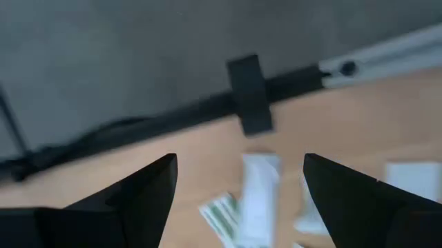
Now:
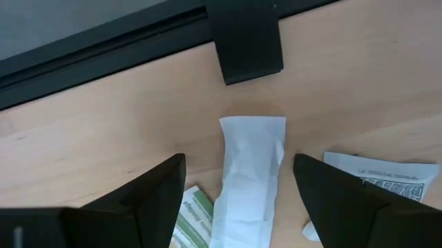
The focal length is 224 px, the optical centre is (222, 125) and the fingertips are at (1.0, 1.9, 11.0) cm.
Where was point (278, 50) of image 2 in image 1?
[270, 121]
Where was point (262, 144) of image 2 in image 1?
[265, 169]
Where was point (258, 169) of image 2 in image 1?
[264, 184]
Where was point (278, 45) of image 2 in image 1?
[270, 118]
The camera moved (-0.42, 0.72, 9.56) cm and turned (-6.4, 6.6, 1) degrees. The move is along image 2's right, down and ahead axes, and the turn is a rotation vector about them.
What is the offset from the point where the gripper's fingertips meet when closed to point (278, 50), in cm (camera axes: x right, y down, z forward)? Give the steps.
In image 1: (270, 121)
Lens distortion: small
Without the rotation = (270, 121) rotated by (6.4, -6.6, -1) degrees = (244, 95)
Parallax in y = 95 − 50 = 45 px
Pixels from centre = 95 − 125 = -30 px
Depth = (focal length × move down − pixels from centre × move ahead) ÷ parallax = (224 × 0.72 − (-30) × 9.56) ÷ 45 = (161.28 − (-286.8)) ÷ 45 = 448.08 ÷ 45 = 10.0 cm
Right of the camera = (x − centre x) × depth ÷ focal length = (278 − 222) × 10.0 ÷ 224 = 2.5 cm
Down from the camera = (y − centre y) × depth ÷ focal length = (50 − 125) × 10.0 ÷ 224 = -3.3 cm
Offset = (right, down, depth) − fingertips = (2.5, -3.3, 10.0) − (1.0, 1.9, 11.0) = (1.5, -5.2, -1.0) cm
Between the fingers? no
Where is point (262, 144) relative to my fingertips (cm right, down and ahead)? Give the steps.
In image 1: (265, 169)
Lens distortion: small
Without the rotation = (265, 169) rotated by (6.4, -6.6, -1) degrees = (239, 142)
Parallax in x = 239 − 262 = -23 px
Pixels from centre = 239 − 222 = 17 px
Depth = (focal length × move right − pixels from centre × move ahead) ÷ parallax = (224 × (-0.42) − 17 × 9.56) ÷ (-23) = (-94.08 − 162.52) ÷ (-23) = -256.6 ÷ (-23) = 11.2 cm
Right of the camera = (x − centre x) × depth ÷ focal length = (262 − 222) × 11.2 ÷ 224 = 2.0 cm
Down from the camera = (y − centre y) × depth ÷ focal length = (144 − 125) × 11.2 ÷ 224 = 0.9 cm
Offset = (right, down, depth) − fingertips = (2.0, 0.9, 11.2) − (1.0, 1.9, 11.0) = (1.0, -1.0, 0.2) cm
Between the fingers? maybe
